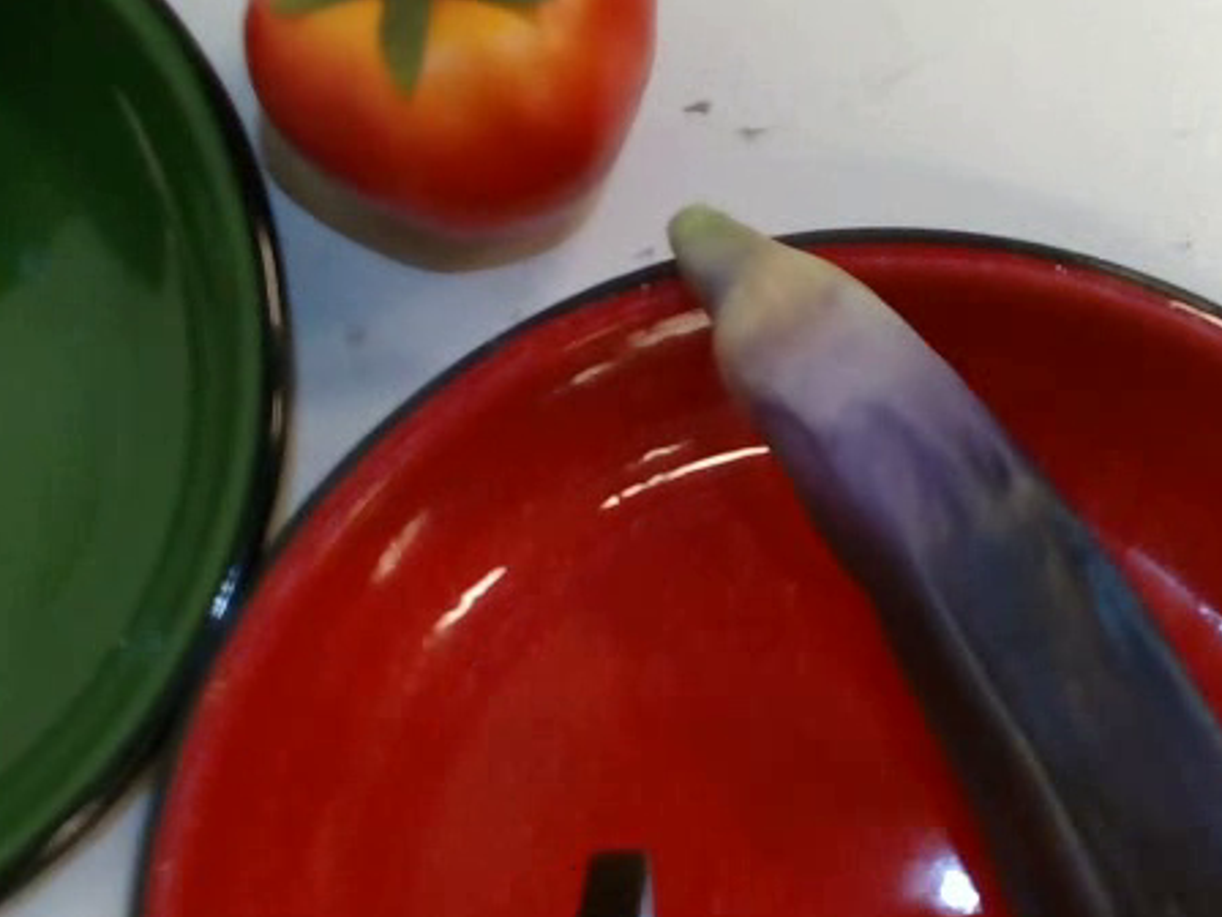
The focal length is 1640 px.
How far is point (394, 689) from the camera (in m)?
0.301
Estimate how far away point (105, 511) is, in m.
0.314
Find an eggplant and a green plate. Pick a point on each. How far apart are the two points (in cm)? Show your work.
Eggplant: at (1157, 893), depth ≈ 26.7 cm
Green plate: at (61, 337), depth ≈ 32.0 cm
Difference across the image ≈ 22.0 cm
Depth difference = 32.0 - 26.7 = 5.3 cm
Distance = √(difference across the image² + depth difference²) = √(22.0² + 5.3²) = 22.6 cm
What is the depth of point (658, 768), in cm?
30.4
